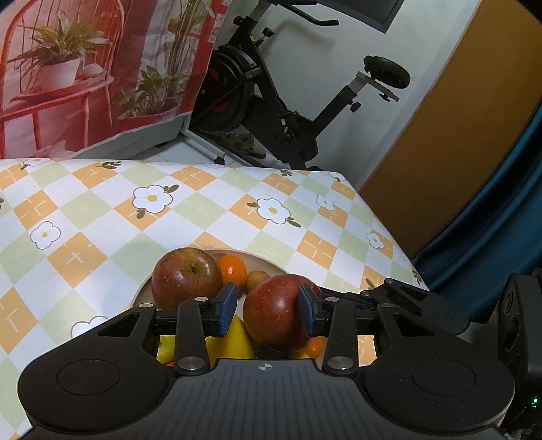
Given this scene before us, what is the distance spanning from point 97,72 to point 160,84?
0.320 metres

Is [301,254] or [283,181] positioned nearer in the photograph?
[301,254]

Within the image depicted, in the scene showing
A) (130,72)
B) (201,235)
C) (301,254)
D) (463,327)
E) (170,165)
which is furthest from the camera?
(130,72)

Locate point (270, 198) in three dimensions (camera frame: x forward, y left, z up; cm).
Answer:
(40.3, -0.7, 5.0)

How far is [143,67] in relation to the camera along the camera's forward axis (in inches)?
27.70

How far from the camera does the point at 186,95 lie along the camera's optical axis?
1.019m

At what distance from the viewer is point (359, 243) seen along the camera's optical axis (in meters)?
0.405

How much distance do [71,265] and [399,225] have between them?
2.906 ft

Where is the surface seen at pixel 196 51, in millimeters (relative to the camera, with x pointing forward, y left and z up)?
(858, 293, 762)

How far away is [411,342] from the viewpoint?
63 mm

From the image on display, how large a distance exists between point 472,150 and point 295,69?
99.7 cm

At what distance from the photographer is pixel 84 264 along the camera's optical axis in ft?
0.704

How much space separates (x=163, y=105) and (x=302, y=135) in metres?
0.638

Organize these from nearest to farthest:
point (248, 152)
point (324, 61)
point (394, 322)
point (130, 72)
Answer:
point (394, 322) → point (130, 72) → point (324, 61) → point (248, 152)

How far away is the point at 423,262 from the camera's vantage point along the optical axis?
815 millimetres

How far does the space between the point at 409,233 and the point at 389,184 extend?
0.639 feet

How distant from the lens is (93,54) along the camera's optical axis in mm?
486

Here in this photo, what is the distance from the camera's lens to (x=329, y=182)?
0.518 metres

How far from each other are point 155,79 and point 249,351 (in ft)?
3.325

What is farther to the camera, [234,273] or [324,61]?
[324,61]

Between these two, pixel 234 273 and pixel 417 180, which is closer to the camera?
pixel 234 273

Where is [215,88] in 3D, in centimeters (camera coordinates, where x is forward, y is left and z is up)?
(111.1, 25.0, 70.7)

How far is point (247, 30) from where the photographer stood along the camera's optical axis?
906 mm
